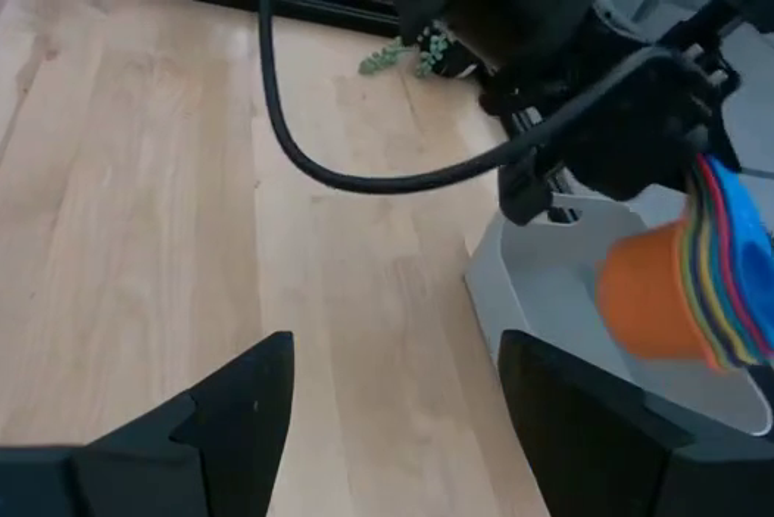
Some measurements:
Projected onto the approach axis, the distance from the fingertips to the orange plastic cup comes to 14.5 centimetres.
